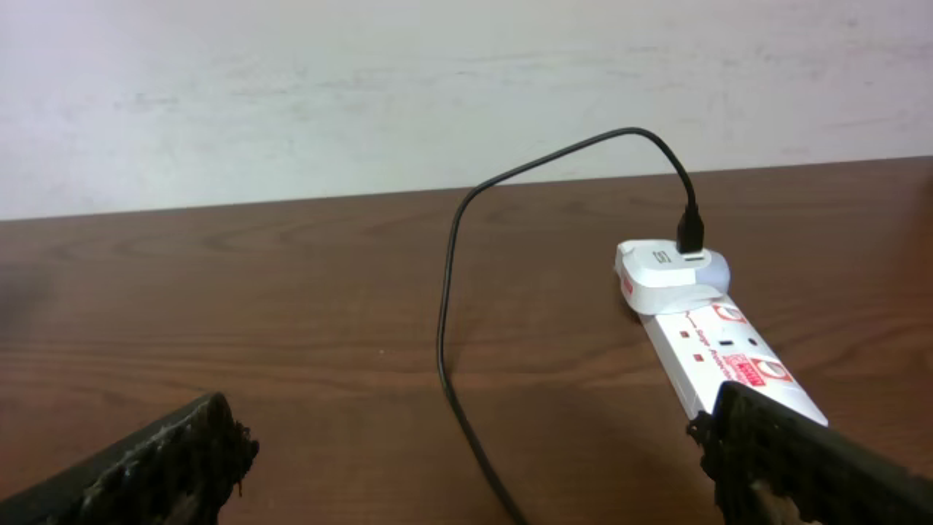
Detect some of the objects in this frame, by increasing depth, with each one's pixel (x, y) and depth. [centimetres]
white power strip: [699, 349], 30.3 cm
white charger plug: [701, 340], 30.9 cm
black USB cable: [690, 236], 33.2 cm

